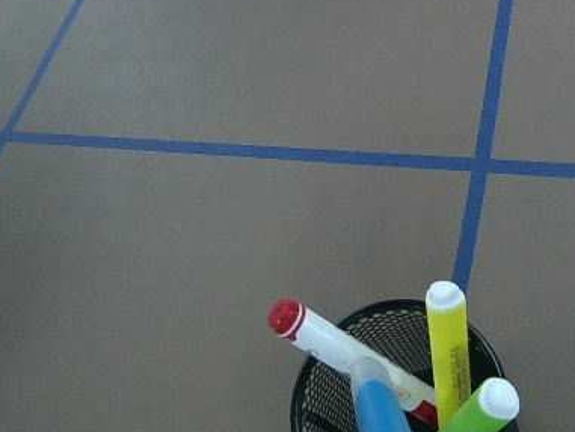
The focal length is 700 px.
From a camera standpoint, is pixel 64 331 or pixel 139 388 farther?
pixel 64 331

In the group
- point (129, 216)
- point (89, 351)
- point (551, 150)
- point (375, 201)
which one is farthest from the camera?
point (129, 216)

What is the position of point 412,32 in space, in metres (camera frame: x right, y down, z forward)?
(0.096, -0.141, 0.521)

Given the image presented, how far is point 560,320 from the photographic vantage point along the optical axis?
15.32 inches

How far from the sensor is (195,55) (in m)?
0.595

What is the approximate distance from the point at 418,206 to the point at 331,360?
16.5cm

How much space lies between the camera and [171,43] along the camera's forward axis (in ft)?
2.010

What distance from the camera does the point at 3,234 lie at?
1.901ft

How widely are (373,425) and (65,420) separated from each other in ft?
1.055

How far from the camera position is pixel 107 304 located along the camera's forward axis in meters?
0.511

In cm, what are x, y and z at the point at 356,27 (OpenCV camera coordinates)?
(5.5, -15.0, 54.4)

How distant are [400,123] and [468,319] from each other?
15.2cm

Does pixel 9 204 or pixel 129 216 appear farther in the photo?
pixel 9 204

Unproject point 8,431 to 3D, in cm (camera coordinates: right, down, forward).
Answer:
(-18.5, 14.3, 49.5)

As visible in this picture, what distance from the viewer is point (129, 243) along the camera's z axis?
529 millimetres

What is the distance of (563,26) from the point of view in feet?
1.552

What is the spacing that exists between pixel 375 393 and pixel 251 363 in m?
0.216

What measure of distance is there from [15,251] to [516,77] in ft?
1.318

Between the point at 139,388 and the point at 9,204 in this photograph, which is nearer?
the point at 139,388

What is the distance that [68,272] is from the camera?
0.537m

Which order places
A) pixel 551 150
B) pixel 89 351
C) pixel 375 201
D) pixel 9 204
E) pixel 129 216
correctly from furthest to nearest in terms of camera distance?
1. pixel 9 204
2. pixel 129 216
3. pixel 89 351
4. pixel 375 201
5. pixel 551 150

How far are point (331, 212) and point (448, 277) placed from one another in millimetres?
95

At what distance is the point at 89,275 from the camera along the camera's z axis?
0.528m
